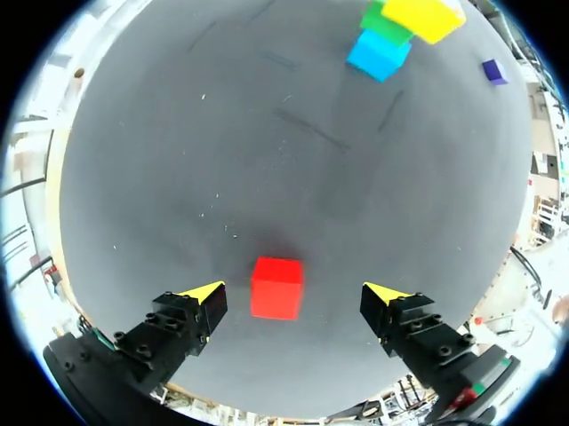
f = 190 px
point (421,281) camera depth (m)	0.14
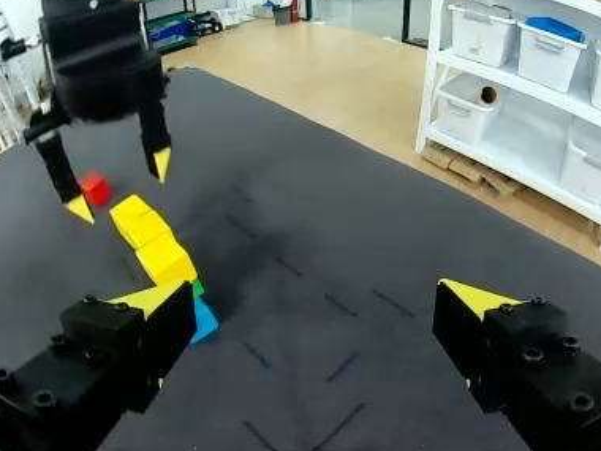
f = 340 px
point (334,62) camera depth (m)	2.70
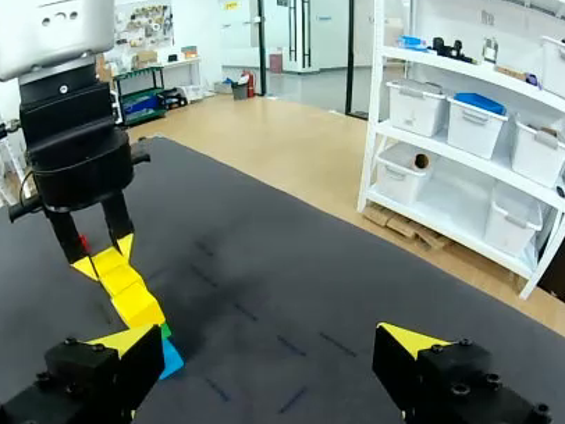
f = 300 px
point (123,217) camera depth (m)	0.25
